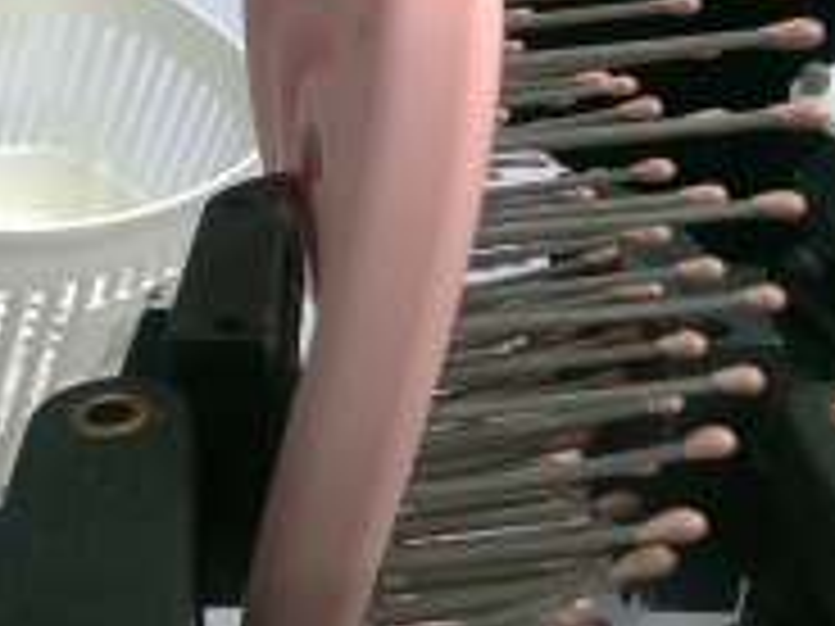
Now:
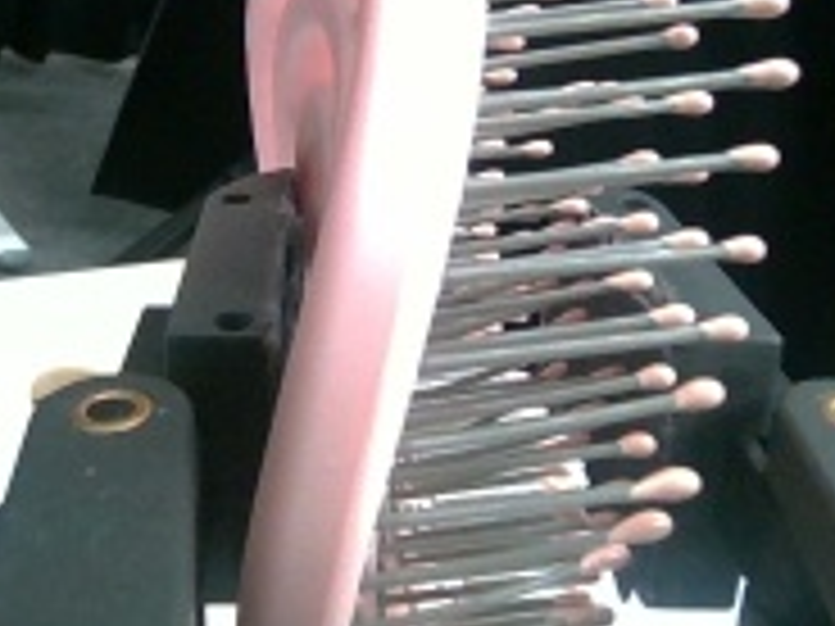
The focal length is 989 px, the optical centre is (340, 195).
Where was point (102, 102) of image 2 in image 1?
out of view
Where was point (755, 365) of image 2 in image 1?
on the gripper
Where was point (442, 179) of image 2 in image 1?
moved
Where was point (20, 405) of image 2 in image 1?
out of view
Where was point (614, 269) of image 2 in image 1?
on the gripper
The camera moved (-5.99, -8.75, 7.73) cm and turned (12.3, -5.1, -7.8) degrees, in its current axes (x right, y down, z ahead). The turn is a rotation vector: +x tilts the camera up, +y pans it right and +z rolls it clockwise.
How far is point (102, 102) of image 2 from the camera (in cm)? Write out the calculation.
In image 1: out of view, so can't triangulate
Depth by eye ~ 229.4 cm
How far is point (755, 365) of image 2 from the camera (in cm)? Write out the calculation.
In image 1: it moves with the camera, so can't triangulate
Depth by eye ~ 8.1 cm
